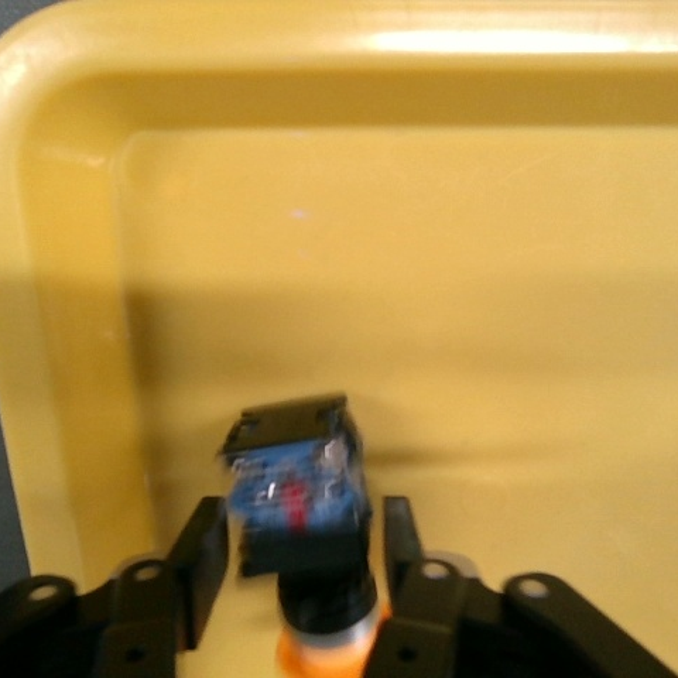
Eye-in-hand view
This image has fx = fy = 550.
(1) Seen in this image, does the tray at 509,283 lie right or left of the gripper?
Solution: Right.
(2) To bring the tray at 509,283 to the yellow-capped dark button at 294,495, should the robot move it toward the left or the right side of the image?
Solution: Left.
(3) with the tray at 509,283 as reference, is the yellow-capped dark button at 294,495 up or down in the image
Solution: Down.
